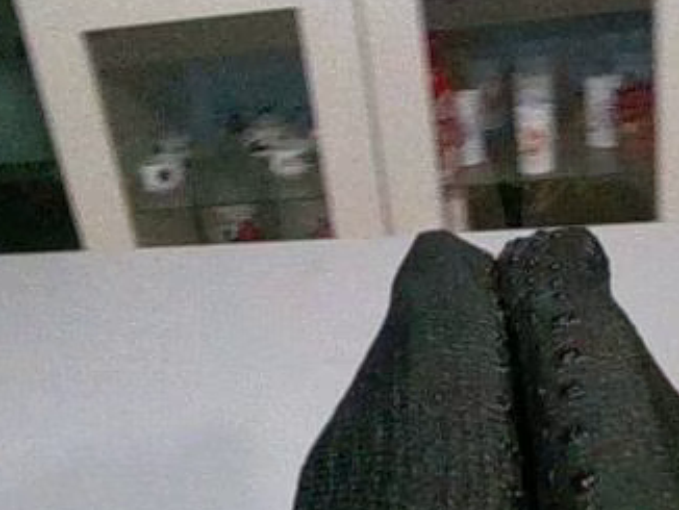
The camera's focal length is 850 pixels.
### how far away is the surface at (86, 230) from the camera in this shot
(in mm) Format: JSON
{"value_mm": 985}

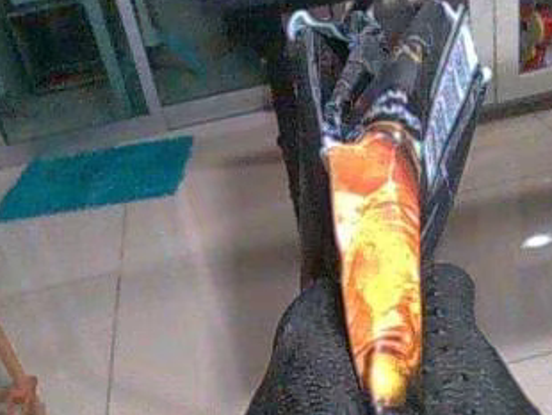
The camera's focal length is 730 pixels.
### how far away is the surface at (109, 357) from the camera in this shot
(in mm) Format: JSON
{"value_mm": 1295}

